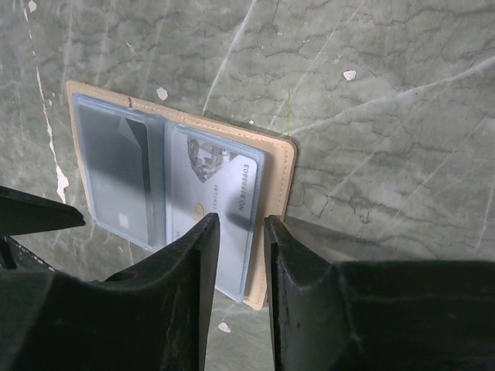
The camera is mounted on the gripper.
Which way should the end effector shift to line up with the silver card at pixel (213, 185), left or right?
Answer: My answer: left.
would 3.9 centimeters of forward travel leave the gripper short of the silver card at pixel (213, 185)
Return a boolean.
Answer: false
